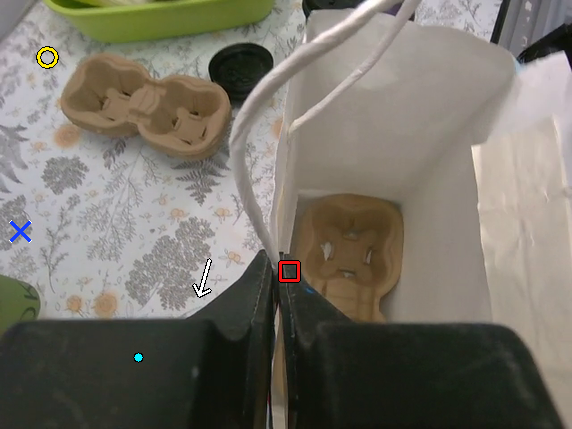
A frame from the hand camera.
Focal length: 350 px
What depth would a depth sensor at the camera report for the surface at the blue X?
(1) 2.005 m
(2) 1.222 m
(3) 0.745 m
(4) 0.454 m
4
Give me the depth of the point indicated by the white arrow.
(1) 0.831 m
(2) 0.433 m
2
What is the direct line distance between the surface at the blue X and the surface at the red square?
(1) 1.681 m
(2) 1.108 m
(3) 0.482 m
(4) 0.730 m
3
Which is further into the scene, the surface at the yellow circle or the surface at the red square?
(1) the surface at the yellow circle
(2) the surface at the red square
1
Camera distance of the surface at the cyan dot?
0.031 m.
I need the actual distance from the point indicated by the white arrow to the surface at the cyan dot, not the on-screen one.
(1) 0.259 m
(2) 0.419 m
2
